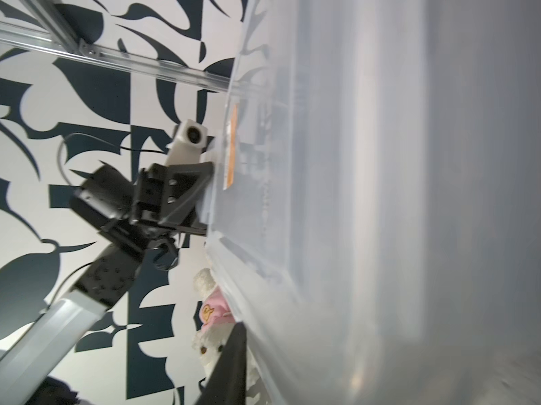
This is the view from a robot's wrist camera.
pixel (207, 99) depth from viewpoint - 69.2 cm
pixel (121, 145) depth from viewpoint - 62.9 cm
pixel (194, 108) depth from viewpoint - 68.2 cm
